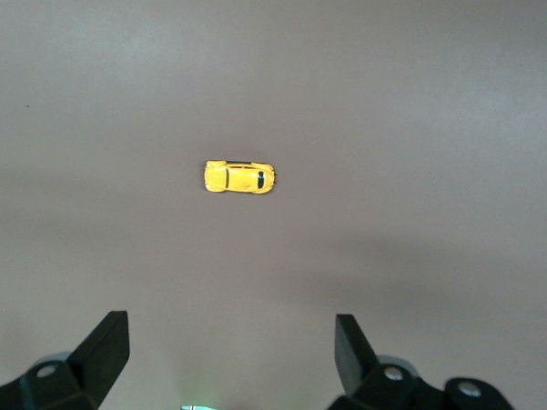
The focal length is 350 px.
Q1. The yellow beetle car seen at (x=247, y=177) is how far from the camera? No need to be exact. Write numbers in words.
A1. Fifty-two centimetres

Q2. Is the closest approach of the TCP's axis to the yellow beetle car seen at (x=247, y=177) within 2 centimetres? Write 1 for yes and 0 for no.
A2. 0

